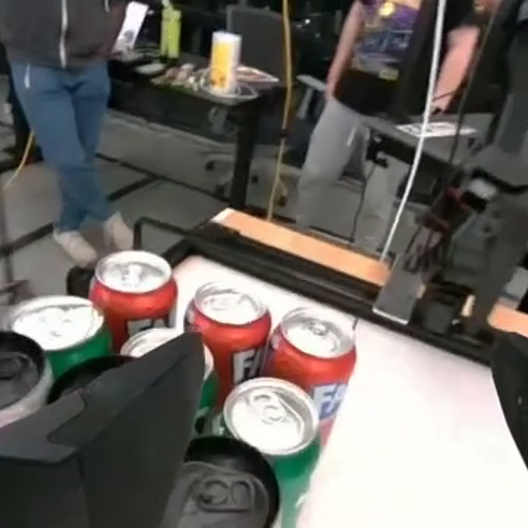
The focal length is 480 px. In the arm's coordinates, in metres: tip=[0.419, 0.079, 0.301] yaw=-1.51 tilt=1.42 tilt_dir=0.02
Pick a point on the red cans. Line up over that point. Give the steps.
Red cans: at (231, 330)
Going straight down, the gripper lands: below the picture
Offset right in the picture ≈ -0.029 m
Offset up in the picture ≈ 0.181 m
Picture right, in the arm's axes = (cos(yaw), sin(yaw)) = (cos(-1.51), sin(-1.51)) = (0.061, -0.998)
Picture up, in the arm's axes = (-sin(yaw), cos(yaw)) = (0.998, 0.061)
Move = offset right × picture right + offset up × picture up = -0.029 × (0.061, -0.998) + 0.181 × (0.998, 0.061) = (0.179, 0.040) m
New position = tip + move = (0.419, 0.079) + (0.179, 0.040) = (0.598, 0.119) m
Length of the move = √(0.179² + 0.040²) = 0.183 m
Lined up before moving (within 0.02 m)? 0.183 ≥ 0.02, so no
